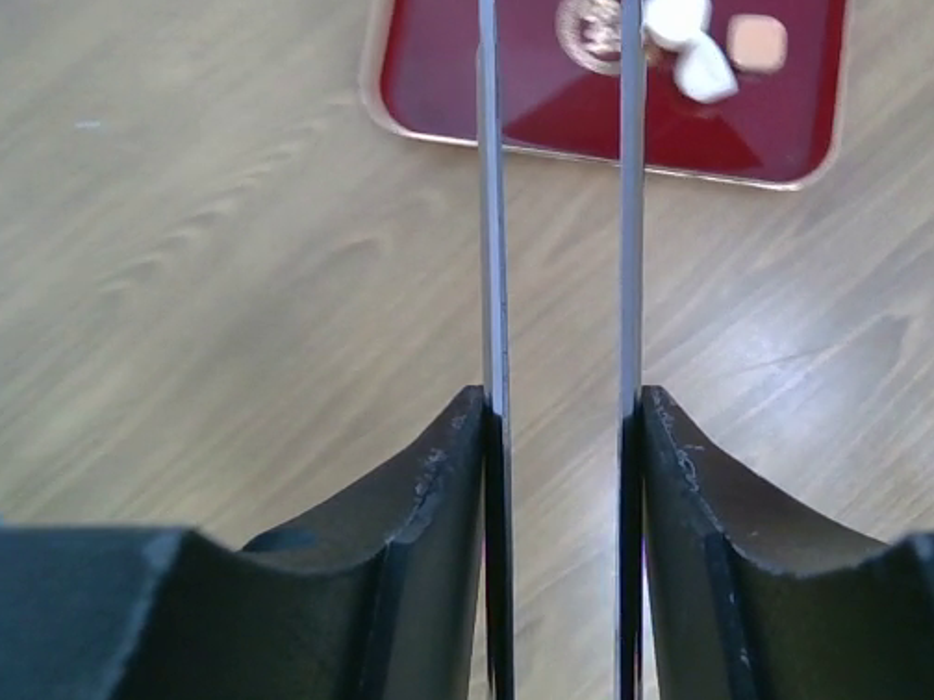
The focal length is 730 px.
Compute the distance from the fingertips to the white sweet at pixel (675, 13). Measure in cm. Answer: 28.5 centimeters
Is the gripper going to be short of the red tray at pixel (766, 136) even after moving 15 centimeters in the direction it points? Return a boolean. Answer: True
